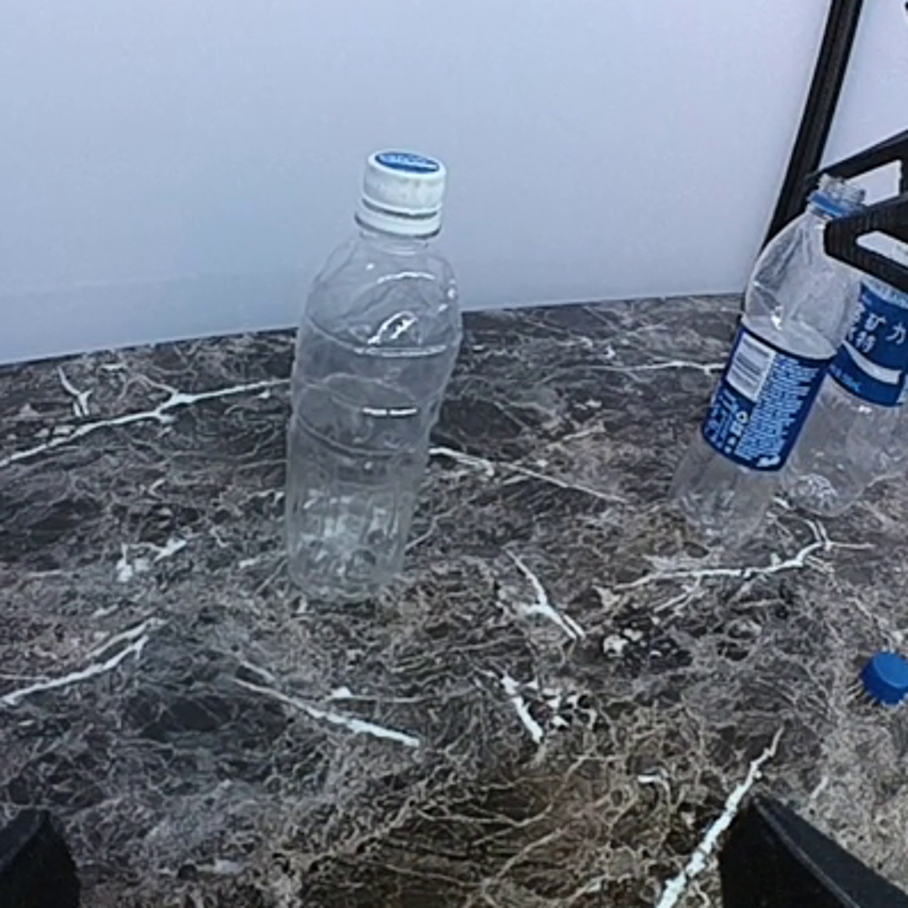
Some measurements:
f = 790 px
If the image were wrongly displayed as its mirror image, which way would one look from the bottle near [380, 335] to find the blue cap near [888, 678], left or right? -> left
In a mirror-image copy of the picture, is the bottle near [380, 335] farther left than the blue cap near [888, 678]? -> no
